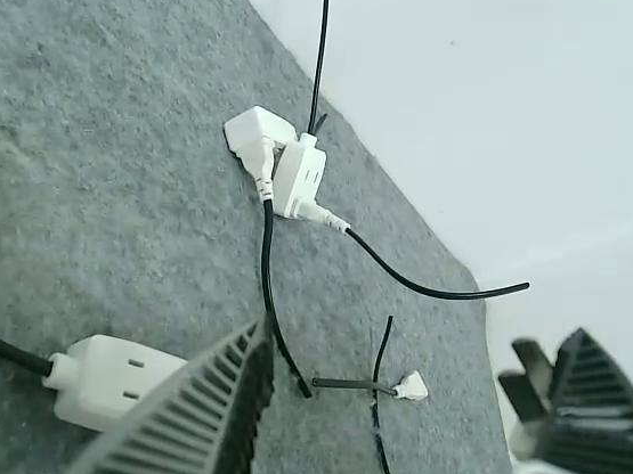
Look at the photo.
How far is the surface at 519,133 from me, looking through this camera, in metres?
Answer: About 0.613 meters.
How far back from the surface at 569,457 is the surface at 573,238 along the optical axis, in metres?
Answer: About 0.697 meters.
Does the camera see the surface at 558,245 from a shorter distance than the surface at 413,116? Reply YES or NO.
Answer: NO.
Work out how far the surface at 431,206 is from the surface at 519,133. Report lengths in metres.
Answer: About 0.146 meters.
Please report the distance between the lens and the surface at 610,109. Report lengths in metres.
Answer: About 0.588 meters.
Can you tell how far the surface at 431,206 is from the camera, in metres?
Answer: About 0.698 meters.
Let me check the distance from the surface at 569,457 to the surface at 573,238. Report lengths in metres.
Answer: About 0.780 meters.
